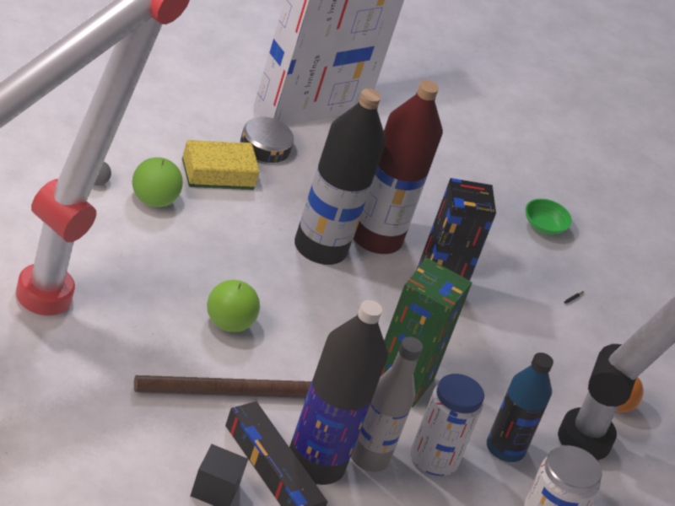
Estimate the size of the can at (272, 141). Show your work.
Physical size ≈ 8.2 cm
Edge pixels: (242, 133), (291, 147)
Size in the image = sqrt((291 - 242)^2 + (147 - 133)^2) = 51 px
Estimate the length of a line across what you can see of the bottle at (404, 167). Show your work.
Physical size ≈ 7.7 cm
Edge pixels: (381, 159), (427, 175)
Size in the image = sqrt((427 - 381)^2 + (175 - 159)^2) = 49 px
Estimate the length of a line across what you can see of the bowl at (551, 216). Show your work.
Physical size ≈ 7.3 cm
Edge pixels: (526, 216), (570, 216)
Size in the image = 570 - 526 = 44 px
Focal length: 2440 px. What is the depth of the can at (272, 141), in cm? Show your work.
Distance = focal length * physical size / size in the image = 2440 * 8.2 / 51 = 392.3 cm
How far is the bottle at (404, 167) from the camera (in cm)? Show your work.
Distance = focal length * physical size / size in the image = 2440 * 7.7 / 49 = 383.4 cm
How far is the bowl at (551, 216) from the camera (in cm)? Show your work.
Distance = focal length * physical size / size in the image = 2440 * 7.3 / 44 = 404.8 cm
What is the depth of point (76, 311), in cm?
360.6
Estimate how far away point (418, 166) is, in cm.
376.0
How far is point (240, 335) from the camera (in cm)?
365.7
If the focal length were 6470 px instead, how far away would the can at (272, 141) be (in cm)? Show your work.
Distance = focal length * physical size / size in the image = 6470 * 8.2 / 51 = 1040.3 cm
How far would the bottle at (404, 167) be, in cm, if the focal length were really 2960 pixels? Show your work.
Distance = focal length * physical size / size in the image = 2960 * 7.7 / 49 = 465.1 cm
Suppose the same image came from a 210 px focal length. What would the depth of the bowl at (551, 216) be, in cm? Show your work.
Distance = focal length * physical size / size in the image = 210 * 7.3 / 44 = 34.8 cm
